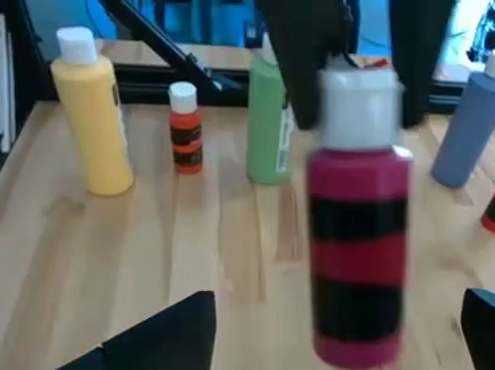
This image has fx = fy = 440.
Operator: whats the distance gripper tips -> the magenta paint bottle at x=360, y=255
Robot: 1 inch
